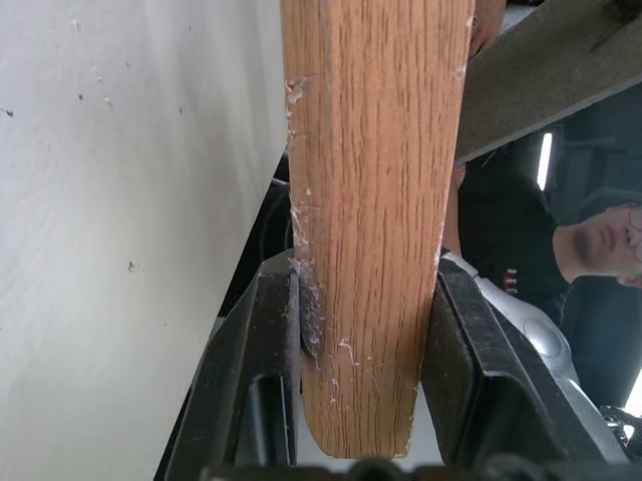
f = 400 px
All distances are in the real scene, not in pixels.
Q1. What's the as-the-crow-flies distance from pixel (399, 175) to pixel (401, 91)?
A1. 0.014 meters.

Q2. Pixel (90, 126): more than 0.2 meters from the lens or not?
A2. No.

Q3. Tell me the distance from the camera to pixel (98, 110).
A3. 0.133 meters.

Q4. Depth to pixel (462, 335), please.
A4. 0.066 meters.

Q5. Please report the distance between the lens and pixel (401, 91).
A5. 0.064 meters.

